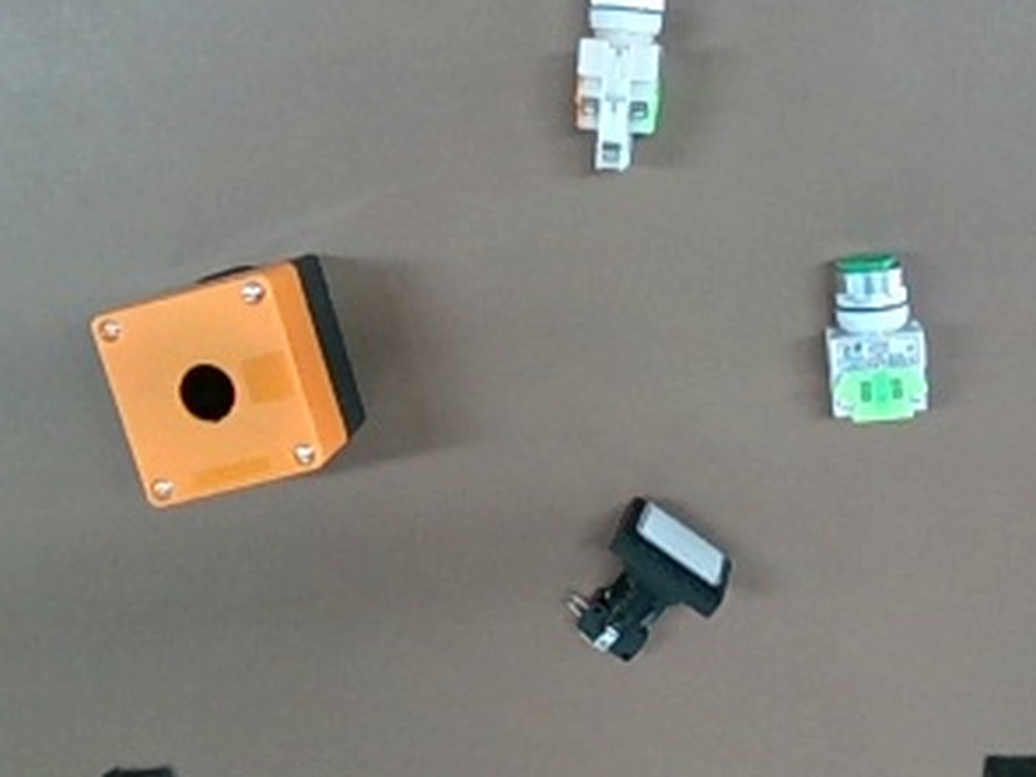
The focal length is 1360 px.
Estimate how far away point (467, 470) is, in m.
0.572
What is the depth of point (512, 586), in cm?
58.0
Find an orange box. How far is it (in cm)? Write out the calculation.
Position in the image: (225, 372)
Endpoints: (121, 417), (345, 349)
Span in the image = √((345 − 121)² + (417 − 349)²) = 234 px
Physical span ≈ 8.8 cm
Distance = focal length × physical span / span in the image = 1360 × 8.8 / 234 = 51.1 cm
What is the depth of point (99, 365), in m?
0.571
